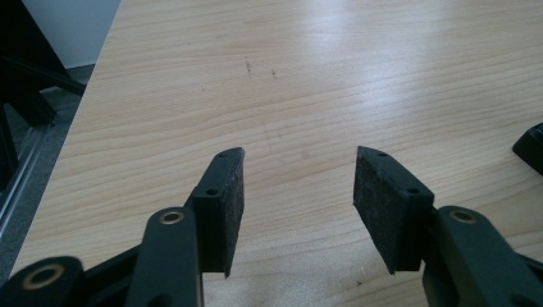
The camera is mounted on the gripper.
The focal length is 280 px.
1. Guess how far the point at (477, 178) is from the lens.
1) 15.8 cm
2) 9.2 cm
1
2. Does the camera see the point at (468, 239) from a shorter distance than the point at (518, 197)?
1) Yes
2) No
1
3. depth from camera for the point at (442, 294)
1) 0.8 cm
2) 6.6 cm
3) 3.2 cm
4) 1.6 cm
2
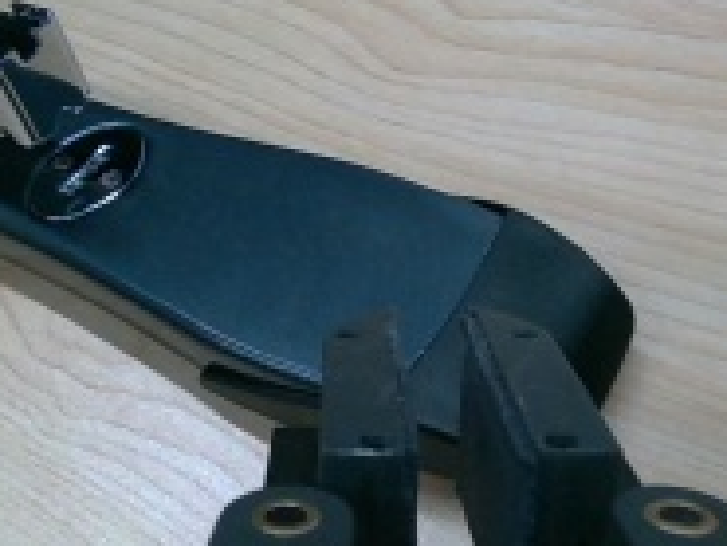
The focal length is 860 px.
4. Guess how far the point at (84, 422) is from the lens.
1) 15.5 cm
2) 30.4 cm
1
5. Does the camera see the point at (33, 394) from a shorter distance than the point at (516, 80)?
1) Yes
2) No
1
6. depth from camera for the round metal anvil at pixel (84, 166)
1) 34.1 cm
2) 17.2 cm
2
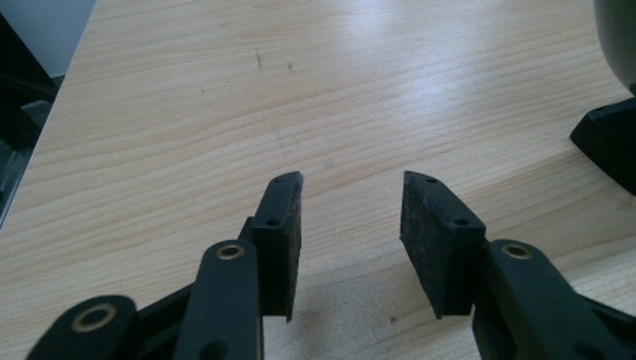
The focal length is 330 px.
7. Guess how far the stapler at pixel (608, 141) is from the lens.
1) 14.9 cm
2) 63.3 cm
3) 30.7 cm
4) 7.2 cm
1
8. depth from camera for the point at (285, 179)
1) 5.0 cm
2) 20.3 cm
3) 40.9 cm
4) 10.1 cm
4
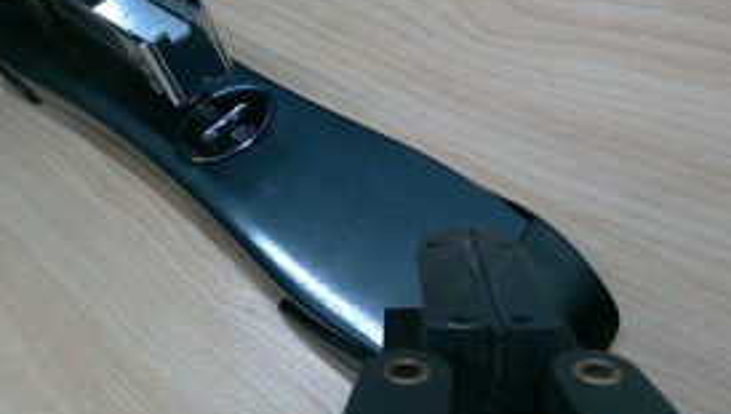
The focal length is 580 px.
9. Guess how far the point at (598, 174) is from the lens.
1) 7.5 cm
2) 14.3 cm
2
10. depth from camera for the metal staple channel at pixel (150, 28)
1) 21.5 cm
2) 13.9 cm
2
